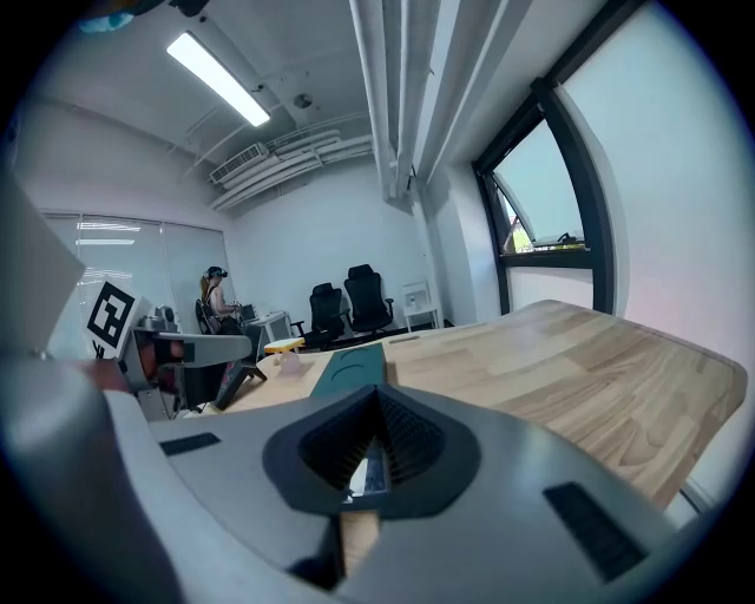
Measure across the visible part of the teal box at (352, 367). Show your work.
Real size: about 16.4 cm
Edges: (318, 376), (385, 360)
Apparent size = sqrt((385 - 318)^2 + (376 - 360)^2) = 69 px
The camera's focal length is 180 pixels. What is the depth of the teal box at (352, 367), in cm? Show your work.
Depth = focal length * real size / apparent size = 180 * 16.4 / 69 = 42.8 cm
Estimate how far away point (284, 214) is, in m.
2.506
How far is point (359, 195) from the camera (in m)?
2.413
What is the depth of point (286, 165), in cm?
194.3
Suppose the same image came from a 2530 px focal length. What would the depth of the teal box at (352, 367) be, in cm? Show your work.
Depth = focal length * real size / apparent size = 2530 * 16.4 / 69 = 601.3 cm
